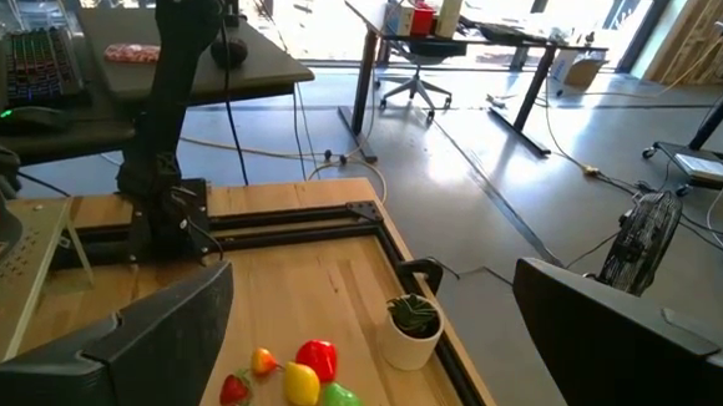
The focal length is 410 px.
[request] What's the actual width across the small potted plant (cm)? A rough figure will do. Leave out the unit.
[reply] 7
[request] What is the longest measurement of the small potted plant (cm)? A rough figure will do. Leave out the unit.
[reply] 10
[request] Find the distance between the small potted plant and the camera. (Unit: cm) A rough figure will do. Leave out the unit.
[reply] 53
